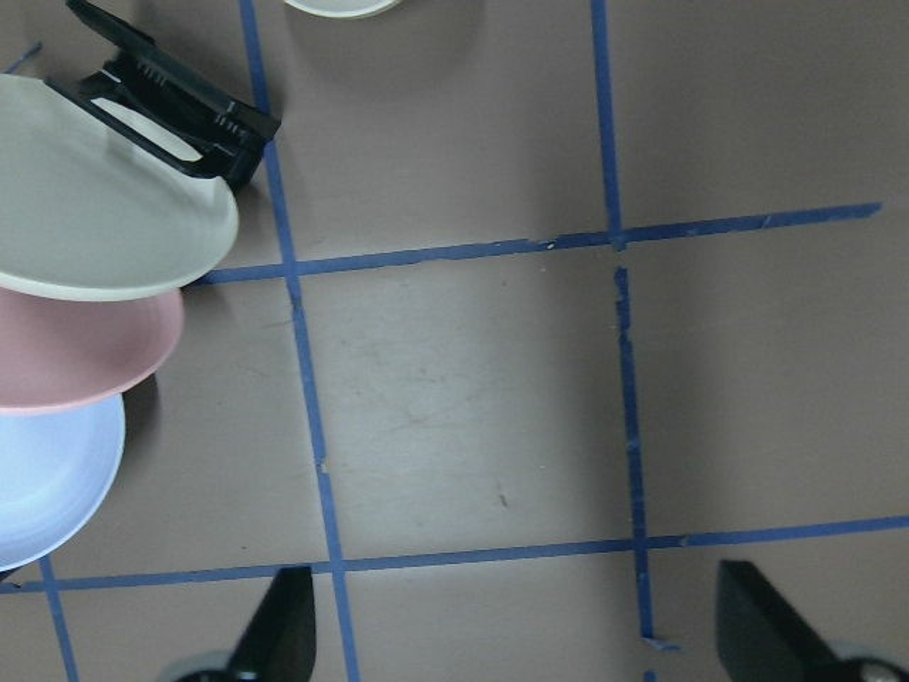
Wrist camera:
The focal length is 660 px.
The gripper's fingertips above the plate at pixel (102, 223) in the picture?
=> No.
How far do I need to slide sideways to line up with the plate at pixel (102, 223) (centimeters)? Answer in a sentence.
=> The left/right displacement of the plate at pixel (102, 223) relative to the tool tip is 23.0 centimeters left.
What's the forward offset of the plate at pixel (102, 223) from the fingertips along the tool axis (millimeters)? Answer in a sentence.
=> For the fingertips to be even with the plate at pixel (102, 223), the arm must advance 250 millimeters.
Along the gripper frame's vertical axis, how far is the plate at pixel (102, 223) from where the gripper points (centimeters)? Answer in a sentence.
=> The gripper's vertical error to the plate at pixel (102, 223), expressed in its own frame, is 10.2 centimeters up.
